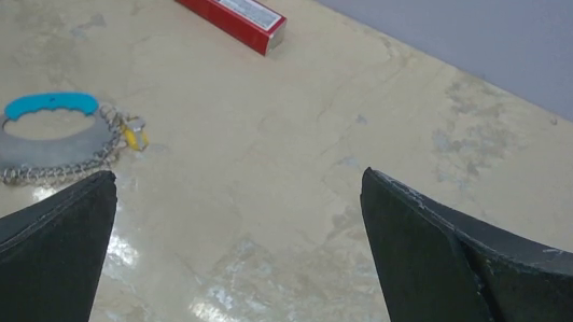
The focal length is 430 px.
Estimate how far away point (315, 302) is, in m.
0.447
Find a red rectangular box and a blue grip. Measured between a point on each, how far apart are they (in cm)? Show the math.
Red rectangular box: at (248, 21), depth ≈ 61.1 cm
Blue grip: at (80, 101), depth ≈ 56.1 cm
Gap across the image ≈ 25.4 cm
Depth gap = 61.1 - 56.1 = 5.0 cm
Distance = √(gap across the image² + depth gap²) = √(25.4² + 5.0²) = 25.9 cm
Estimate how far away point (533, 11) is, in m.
0.536
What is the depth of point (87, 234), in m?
0.122
